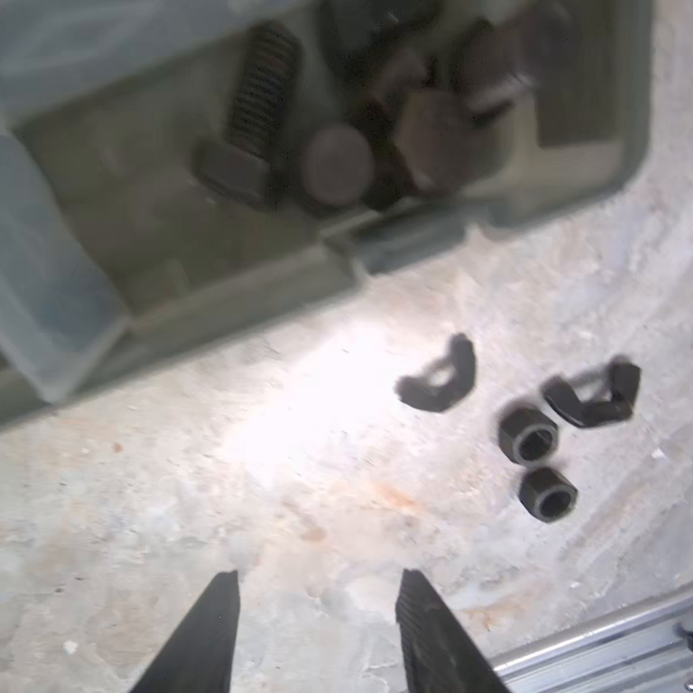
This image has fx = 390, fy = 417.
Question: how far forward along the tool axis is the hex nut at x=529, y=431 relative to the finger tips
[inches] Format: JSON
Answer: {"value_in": 3}

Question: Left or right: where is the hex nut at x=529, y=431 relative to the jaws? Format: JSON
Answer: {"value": "right"}

